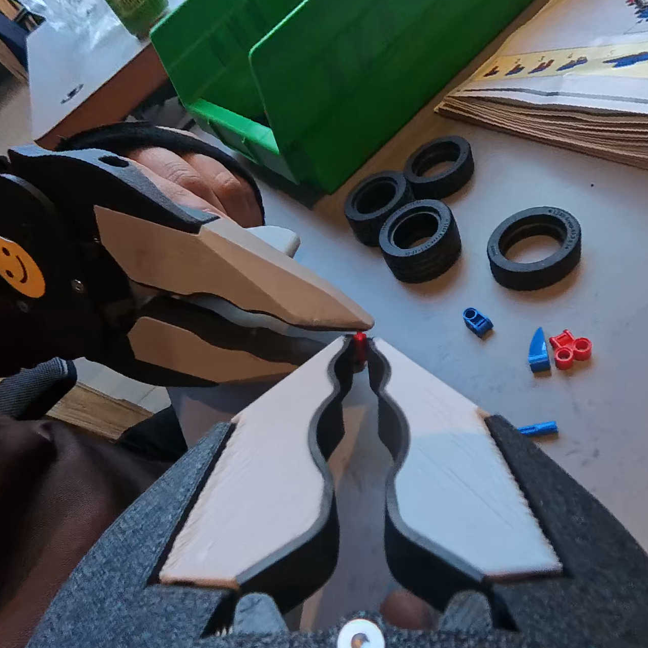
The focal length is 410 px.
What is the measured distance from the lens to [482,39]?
330 mm

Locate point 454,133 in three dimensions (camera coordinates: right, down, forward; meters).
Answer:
(0.093, -0.127, 0.300)

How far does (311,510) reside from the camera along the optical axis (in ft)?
0.229

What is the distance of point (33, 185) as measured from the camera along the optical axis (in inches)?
6.45

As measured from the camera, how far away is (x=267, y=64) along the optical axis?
0.253m

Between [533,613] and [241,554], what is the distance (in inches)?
1.78

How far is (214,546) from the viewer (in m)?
0.065

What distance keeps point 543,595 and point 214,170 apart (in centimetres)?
21.3

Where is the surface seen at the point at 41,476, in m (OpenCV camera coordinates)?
(-0.169, 0.097, 0.255)

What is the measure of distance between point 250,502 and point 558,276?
181 mm

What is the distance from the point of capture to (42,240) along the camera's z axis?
169 mm

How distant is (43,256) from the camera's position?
0.173 meters

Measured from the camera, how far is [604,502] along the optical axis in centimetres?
13.2

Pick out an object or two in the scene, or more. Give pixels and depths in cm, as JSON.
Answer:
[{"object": "small red pin", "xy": [360, 343], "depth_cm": 14.2}]
